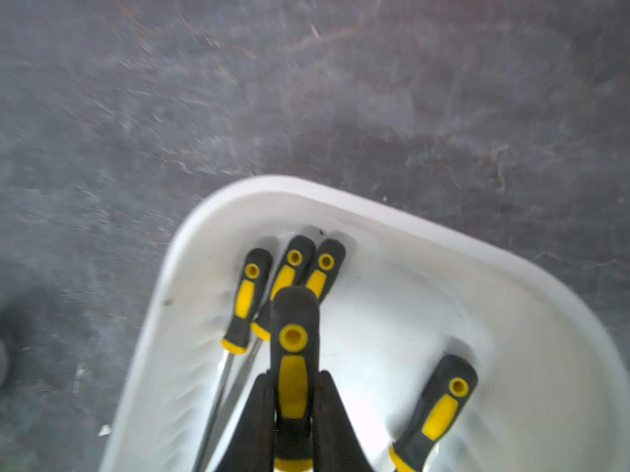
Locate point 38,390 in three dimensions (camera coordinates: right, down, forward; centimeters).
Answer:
(-22.6, 11.8, 19.6)

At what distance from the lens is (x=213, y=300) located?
0.138m

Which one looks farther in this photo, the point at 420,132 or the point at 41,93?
the point at 41,93

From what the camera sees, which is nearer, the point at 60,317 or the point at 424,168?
the point at 424,168

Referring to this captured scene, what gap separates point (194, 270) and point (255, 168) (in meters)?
0.080

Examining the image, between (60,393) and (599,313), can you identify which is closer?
(599,313)

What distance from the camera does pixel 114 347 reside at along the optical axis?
18.5 centimetres

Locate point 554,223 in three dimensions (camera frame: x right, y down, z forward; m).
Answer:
(0.120, -0.006, 0.145)

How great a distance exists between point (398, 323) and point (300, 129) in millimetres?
122

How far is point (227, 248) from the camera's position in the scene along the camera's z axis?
0.129 metres

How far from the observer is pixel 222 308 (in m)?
0.149

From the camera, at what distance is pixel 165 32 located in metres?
0.182

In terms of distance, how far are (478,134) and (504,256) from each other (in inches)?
3.54

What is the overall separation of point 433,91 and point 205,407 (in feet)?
0.727

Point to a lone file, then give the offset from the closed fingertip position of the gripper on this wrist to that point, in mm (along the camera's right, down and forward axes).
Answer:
[442, 408], offset (70, 29, 42)

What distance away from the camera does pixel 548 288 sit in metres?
0.086

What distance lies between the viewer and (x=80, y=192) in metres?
0.192

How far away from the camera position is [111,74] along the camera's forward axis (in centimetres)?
18.9
